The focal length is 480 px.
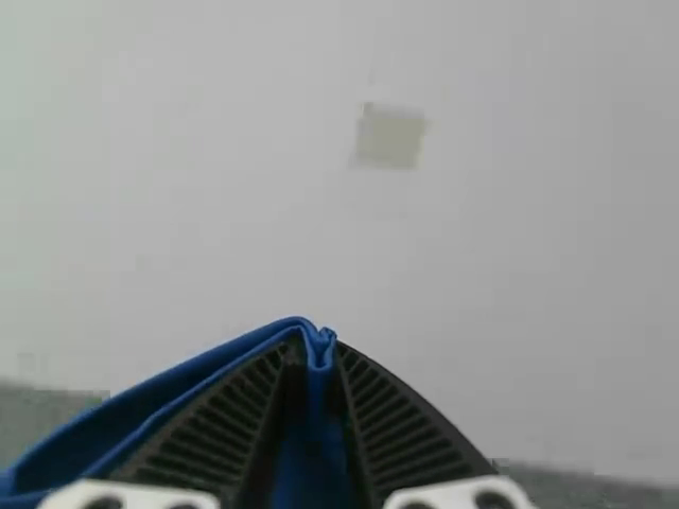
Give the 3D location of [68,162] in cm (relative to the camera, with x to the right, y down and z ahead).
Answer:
(-26.8, -8.7, 48.8)

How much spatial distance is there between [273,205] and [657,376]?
401 mm

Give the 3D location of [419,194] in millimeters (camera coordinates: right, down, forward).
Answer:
(78, -50, 441)

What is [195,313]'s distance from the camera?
1.735ft

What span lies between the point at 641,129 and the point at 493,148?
0.388 ft

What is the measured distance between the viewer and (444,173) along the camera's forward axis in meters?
0.43

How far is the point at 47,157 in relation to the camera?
1.608 ft

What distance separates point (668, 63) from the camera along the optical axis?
0.39 m

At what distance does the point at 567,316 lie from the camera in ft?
1.48

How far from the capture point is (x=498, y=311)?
0.46 m

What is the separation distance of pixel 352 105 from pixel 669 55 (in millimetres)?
259

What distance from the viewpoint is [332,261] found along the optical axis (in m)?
0.48

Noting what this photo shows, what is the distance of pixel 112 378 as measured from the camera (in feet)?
1.92

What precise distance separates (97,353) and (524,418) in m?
0.48
